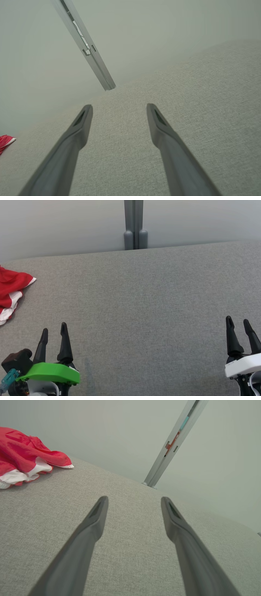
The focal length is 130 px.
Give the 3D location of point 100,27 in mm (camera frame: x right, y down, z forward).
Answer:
(-143, -338, 631)

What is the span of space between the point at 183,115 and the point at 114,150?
146 mm

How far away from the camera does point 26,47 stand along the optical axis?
631 millimetres

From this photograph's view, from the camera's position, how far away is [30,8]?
55.3cm

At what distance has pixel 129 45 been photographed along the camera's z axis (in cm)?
69.0

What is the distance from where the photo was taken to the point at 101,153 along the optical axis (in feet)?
0.843

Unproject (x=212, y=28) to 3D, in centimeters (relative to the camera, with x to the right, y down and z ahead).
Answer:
(39.7, -33.8, 68.6)

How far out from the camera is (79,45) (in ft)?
2.181

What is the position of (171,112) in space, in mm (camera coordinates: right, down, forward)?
(80, 28, 279)

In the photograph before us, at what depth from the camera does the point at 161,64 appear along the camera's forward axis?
0.754 m

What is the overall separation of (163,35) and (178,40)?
3.30 inches

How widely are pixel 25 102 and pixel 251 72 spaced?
3.469 feet

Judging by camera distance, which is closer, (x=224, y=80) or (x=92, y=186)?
(x=92, y=186)

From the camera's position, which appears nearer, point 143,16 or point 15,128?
point 143,16

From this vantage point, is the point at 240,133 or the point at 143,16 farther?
the point at 143,16

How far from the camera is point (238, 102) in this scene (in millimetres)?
244

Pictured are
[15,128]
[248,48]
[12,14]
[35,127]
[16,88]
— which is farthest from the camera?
[15,128]

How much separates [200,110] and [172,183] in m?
0.219

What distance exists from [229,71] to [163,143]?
0.319 meters

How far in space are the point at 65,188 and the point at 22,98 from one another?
3.221 feet

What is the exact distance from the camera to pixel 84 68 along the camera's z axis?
724mm

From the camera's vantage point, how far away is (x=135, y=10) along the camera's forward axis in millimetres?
610

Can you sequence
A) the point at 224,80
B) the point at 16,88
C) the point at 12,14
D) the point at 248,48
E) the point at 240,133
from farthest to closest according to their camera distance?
the point at 16,88
the point at 12,14
the point at 248,48
the point at 224,80
the point at 240,133
